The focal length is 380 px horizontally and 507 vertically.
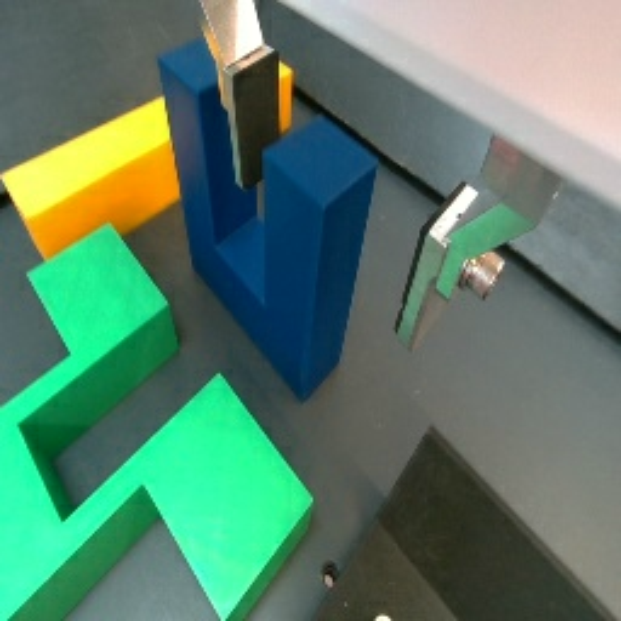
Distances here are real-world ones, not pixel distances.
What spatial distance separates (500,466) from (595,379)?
83 mm

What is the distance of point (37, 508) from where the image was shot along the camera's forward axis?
0.140 metres

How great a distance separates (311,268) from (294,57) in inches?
10.35

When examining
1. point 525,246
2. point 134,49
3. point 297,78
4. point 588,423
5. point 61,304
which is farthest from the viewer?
point 297,78

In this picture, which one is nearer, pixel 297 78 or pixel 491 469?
pixel 491 469

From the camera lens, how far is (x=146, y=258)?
243 millimetres

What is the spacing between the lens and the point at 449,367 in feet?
0.721

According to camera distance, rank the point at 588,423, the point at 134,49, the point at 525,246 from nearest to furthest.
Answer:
1. the point at 588,423
2. the point at 525,246
3. the point at 134,49

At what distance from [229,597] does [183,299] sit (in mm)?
135

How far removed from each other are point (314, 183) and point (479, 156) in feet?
0.641

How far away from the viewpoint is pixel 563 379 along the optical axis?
22.1 centimetres

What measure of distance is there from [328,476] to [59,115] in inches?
10.30

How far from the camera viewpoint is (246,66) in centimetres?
14.4

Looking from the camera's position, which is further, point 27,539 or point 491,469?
point 491,469

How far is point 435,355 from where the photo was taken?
0.732ft

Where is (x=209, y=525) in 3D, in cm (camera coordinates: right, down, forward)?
(-3.5, 5.9, 14.1)

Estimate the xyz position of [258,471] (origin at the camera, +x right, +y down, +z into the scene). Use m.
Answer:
(-0.018, 0.048, 0.152)

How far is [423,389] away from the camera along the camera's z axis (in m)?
0.211

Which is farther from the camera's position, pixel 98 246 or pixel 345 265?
pixel 98 246

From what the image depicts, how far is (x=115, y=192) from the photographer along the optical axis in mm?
232

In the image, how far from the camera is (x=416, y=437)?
197 mm

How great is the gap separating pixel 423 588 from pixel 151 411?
14.1 centimetres

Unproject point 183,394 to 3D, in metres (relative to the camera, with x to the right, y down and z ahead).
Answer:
(-0.063, 0.032, 0.199)
